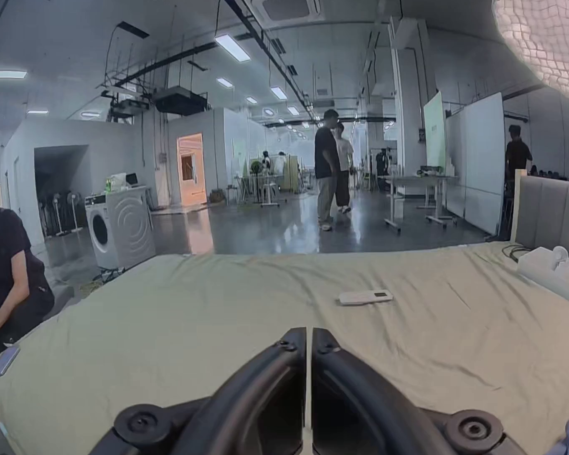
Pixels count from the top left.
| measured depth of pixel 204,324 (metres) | 0.60 |
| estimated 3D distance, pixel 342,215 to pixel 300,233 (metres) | 1.21 |
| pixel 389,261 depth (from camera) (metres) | 0.88 |
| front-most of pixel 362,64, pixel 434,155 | pixel 434,155 |
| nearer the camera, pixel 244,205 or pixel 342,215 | pixel 342,215 |
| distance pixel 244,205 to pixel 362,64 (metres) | 5.61 |
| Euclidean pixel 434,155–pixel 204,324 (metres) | 4.46 |
